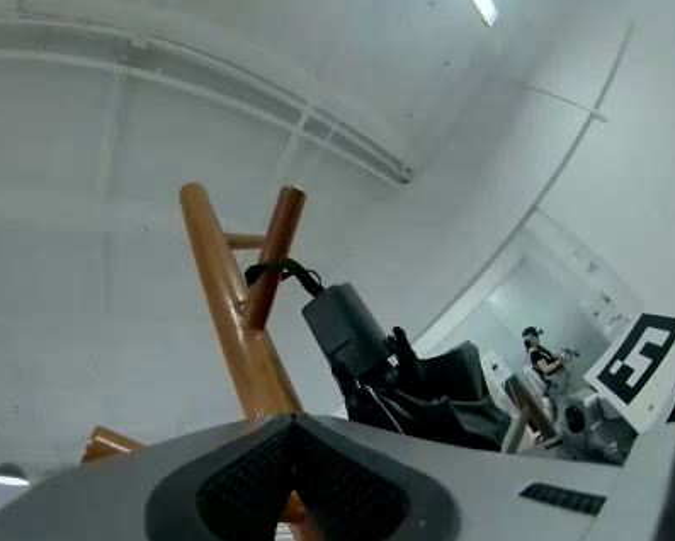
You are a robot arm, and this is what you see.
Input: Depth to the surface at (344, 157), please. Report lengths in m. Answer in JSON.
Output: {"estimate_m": 2.307}
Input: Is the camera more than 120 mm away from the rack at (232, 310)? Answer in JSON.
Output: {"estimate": true}
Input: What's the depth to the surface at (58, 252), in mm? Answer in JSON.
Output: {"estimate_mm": 1452}
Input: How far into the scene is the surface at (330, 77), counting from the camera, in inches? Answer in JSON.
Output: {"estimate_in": 70.3}
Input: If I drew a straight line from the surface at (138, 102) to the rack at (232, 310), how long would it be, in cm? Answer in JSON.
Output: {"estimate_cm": 204.7}
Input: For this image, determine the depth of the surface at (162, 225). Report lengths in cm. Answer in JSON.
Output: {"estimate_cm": 191.5}
